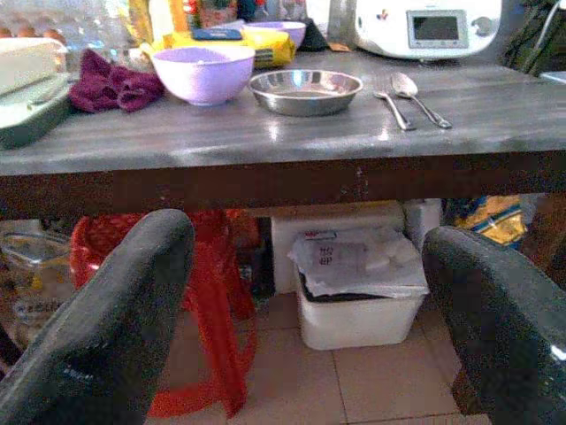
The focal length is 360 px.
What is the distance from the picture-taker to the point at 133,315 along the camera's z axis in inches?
2.52

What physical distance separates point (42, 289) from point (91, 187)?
0.74m

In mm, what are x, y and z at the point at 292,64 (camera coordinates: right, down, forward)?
(16, -312, 745)

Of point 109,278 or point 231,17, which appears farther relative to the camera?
point 231,17

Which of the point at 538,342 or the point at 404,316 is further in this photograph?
the point at 404,316

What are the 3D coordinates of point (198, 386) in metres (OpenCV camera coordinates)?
(-0.195, 0.392, 0.801)

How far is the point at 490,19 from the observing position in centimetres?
71.5

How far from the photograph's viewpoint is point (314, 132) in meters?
0.42

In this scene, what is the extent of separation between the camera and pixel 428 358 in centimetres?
97.4

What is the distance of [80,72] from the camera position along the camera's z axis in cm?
51.4

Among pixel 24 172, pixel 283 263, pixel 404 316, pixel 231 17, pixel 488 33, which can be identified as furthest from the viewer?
pixel 283 263

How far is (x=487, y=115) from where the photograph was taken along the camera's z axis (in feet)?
1.52

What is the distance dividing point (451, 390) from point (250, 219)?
700mm

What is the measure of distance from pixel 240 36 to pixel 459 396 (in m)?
0.94

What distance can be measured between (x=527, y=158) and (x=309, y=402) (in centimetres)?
74.2

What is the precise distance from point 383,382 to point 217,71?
0.85 metres

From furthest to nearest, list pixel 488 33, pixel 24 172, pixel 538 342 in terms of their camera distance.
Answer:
1. pixel 488 33
2. pixel 24 172
3. pixel 538 342

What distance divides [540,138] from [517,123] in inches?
1.80

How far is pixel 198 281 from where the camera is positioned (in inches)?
25.87

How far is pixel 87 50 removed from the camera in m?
0.51

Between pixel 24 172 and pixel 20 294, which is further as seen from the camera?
pixel 20 294

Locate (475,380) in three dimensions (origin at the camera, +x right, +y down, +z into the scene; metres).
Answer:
(0.042, 0.037, 0.078)

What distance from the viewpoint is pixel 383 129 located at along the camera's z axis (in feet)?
1.39
